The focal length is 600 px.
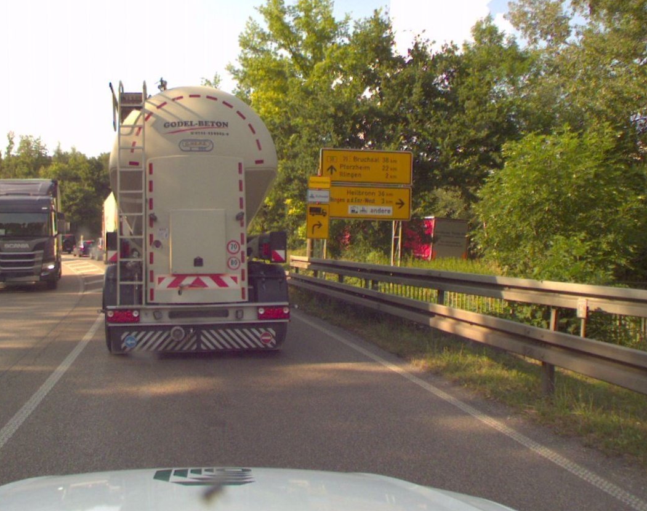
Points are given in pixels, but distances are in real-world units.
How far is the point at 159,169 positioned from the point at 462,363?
4.52 m

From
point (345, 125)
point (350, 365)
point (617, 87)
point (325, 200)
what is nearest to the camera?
point (350, 365)

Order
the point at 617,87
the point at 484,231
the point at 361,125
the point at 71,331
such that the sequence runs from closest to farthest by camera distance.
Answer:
the point at 71,331, the point at 484,231, the point at 361,125, the point at 617,87

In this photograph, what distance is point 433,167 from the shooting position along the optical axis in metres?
24.9

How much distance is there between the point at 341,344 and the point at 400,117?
18.7 metres

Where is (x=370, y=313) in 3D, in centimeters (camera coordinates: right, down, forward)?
(73, 104, 1129)

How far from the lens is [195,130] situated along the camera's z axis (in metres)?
7.99

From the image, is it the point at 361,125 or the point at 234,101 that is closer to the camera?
the point at 234,101

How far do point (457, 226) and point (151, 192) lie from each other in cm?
3768

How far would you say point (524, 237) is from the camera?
54.0 feet

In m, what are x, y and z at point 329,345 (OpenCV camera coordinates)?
(0.01, 1.31, 9.04)

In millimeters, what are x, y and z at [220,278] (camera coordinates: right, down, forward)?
(-1403, 304, 7793)

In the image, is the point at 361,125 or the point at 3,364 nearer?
the point at 3,364

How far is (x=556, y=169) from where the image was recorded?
16.8m

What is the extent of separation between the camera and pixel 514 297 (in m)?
8.79

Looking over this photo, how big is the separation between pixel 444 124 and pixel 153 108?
19.0 meters

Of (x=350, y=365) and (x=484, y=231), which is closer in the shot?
(x=350, y=365)

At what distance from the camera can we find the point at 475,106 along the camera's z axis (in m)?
25.9

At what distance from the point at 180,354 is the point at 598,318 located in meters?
5.56

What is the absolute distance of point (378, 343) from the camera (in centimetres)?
918

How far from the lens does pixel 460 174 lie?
79.7 ft

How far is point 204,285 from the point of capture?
7.73 metres

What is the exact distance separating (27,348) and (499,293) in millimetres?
6710
